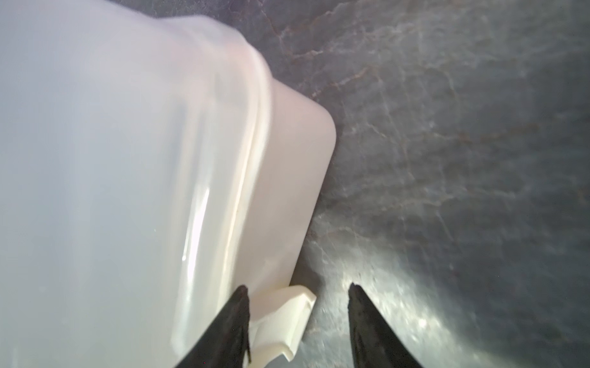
Q1. whether the white latch near (284, 318) is farther from the viewer than the point at (144, 150)
A1. Yes.

Q2. Distance of the point at (337, 75) from the lens (cm)?
A2. 12.5

Q3. The point at (299, 72) and the point at (81, 178): which is further from the camera?
A3. point at (299, 72)

